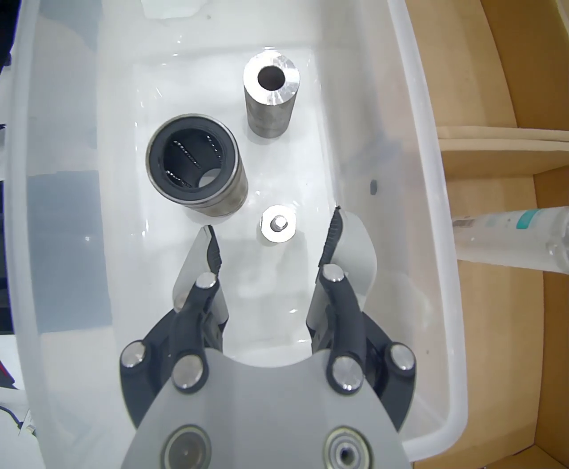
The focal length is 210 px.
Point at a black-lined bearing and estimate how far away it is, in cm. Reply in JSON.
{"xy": [196, 174], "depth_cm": 17.3}
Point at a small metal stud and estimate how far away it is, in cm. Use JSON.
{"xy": [278, 230], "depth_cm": 14.0}
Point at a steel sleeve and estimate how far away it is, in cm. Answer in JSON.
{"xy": [272, 96], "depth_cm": 13.9}
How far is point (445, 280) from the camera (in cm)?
9.1
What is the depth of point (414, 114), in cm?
9.5
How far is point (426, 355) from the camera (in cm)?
10.5
